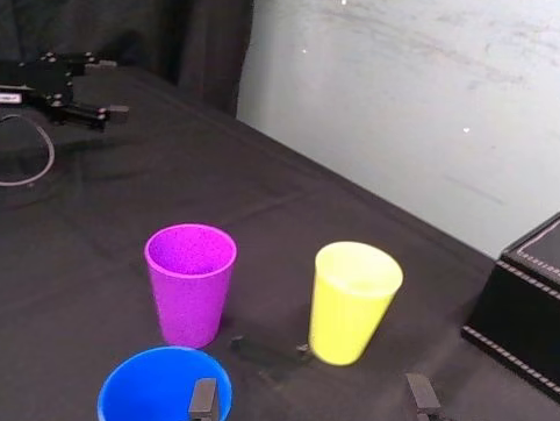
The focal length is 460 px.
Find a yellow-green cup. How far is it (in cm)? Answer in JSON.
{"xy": [359, 279], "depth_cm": 36.1}
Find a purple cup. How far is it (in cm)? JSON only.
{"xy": [191, 256], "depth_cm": 36.1}
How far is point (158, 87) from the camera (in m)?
0.857
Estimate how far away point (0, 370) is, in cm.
31.9
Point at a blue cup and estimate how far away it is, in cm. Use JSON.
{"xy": [146, 392], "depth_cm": 25.8}
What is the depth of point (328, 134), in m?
0.985
